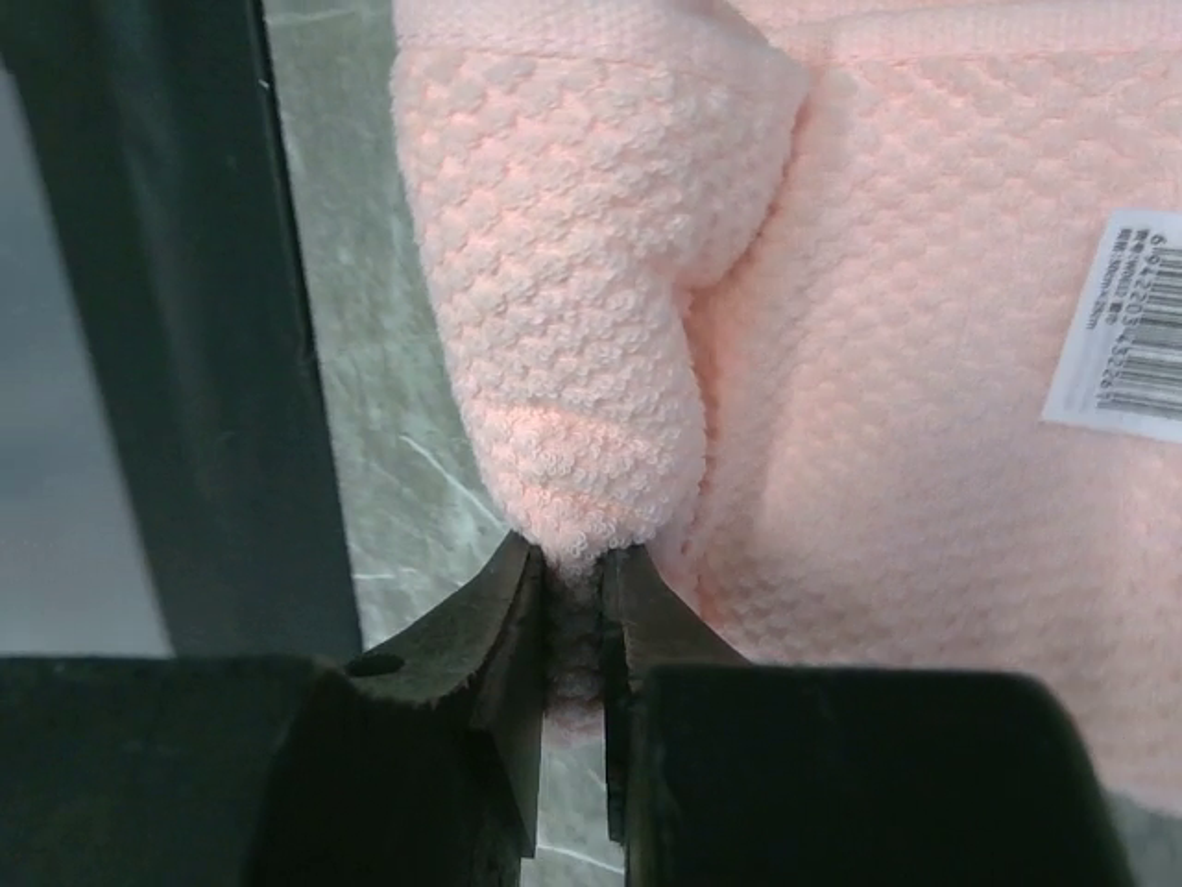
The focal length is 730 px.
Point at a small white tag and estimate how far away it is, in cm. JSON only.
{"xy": [1118, 377], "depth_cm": 11.0}
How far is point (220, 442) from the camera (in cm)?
23.6
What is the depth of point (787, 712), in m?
0.032
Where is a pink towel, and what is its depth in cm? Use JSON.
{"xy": [758, 294], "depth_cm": 13.2}
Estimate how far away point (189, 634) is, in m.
0.288
